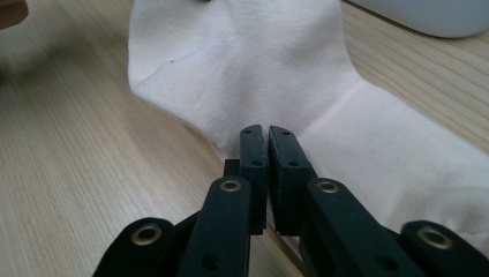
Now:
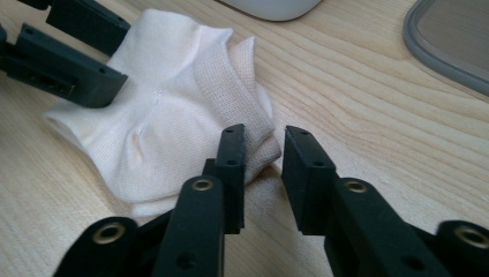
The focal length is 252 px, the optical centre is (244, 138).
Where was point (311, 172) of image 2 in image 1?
on the gripper
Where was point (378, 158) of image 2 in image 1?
out of view
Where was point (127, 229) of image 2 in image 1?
on the gripper
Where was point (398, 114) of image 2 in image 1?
out of view
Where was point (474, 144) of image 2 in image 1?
out of view
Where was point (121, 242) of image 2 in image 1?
on the gripper
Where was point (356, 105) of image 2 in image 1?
out of view
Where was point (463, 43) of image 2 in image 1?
out of view
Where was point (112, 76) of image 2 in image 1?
moved
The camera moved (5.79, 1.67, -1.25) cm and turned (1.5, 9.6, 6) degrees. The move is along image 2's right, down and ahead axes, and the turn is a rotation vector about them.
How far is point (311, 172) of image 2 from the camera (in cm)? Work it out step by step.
In image 1: it moves with the camera, so can't triangulate
Depth ≈ 6.9 cm
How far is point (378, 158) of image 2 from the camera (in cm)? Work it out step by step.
In image 1: out of view, so can't triangulate
Depth ≈ 11.6 cm
